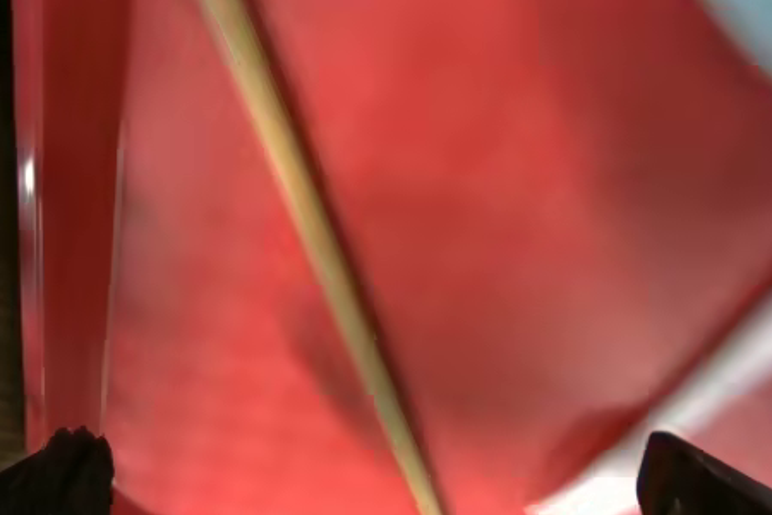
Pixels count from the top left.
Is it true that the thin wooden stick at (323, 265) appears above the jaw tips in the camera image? yes
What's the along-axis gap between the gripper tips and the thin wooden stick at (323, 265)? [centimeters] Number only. 5.7
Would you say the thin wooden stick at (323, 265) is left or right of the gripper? left
